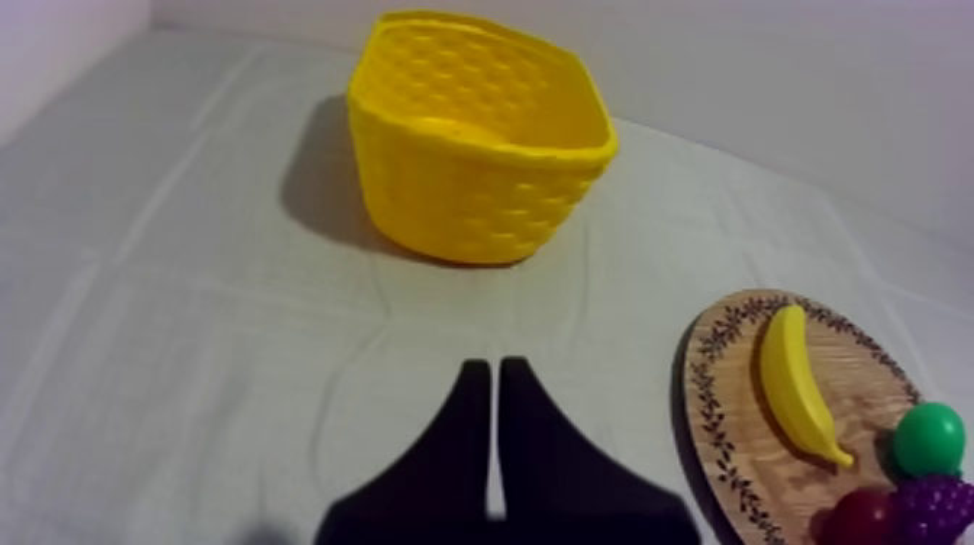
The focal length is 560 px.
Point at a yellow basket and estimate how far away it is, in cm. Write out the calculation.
Pixel: (474, 181)
Edges: (348, 99), (588, 184)
Size in the image = sqrt((588 - 348)^2 + (184 - 99)^2) = 255 px
Actual size: about 17.4 cm
Depth = focal length * actual size / size in the image = 560 * 17.4 / 255 = 38.2 cm
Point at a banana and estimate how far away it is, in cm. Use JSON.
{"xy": [793, 394], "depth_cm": 36.8}
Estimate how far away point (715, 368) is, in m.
0.397
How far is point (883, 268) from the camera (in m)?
0.646
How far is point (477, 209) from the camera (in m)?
0.375
